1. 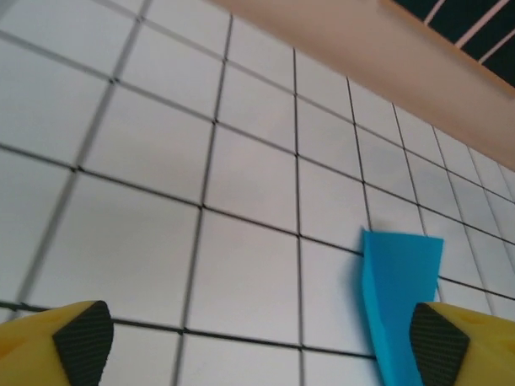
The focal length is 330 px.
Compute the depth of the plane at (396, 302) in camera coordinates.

33.0cm.

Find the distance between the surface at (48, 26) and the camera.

29.4cm.

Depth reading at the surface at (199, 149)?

31.2cm.

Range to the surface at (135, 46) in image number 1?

33.3cm.

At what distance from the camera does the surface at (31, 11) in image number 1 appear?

29.2cm.

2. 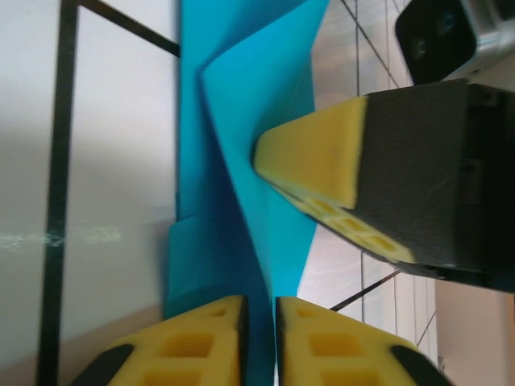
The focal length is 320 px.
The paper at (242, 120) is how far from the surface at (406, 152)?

5.4cm.

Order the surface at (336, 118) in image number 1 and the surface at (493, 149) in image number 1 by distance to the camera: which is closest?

The surface at (336, 118) in image number 1.

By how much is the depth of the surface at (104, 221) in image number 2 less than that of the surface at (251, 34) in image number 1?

37.3cm.

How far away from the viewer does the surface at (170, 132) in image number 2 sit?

9.1cm.

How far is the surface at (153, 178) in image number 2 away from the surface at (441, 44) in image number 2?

13.4cm.

